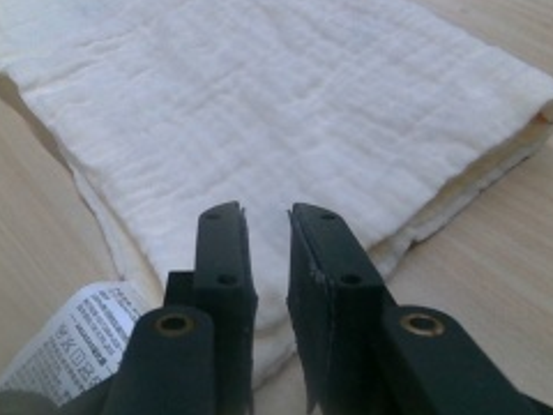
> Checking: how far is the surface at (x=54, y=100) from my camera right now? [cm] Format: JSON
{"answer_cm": 18.0}
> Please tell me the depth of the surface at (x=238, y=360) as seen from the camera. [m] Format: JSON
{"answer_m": 0.073}
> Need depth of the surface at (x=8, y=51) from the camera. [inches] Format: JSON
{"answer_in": 7.9}
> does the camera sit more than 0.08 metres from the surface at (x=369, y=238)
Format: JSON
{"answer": true}
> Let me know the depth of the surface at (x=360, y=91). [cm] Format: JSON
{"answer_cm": 16.8}
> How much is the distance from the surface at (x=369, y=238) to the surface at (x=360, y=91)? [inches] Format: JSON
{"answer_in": 2.4}
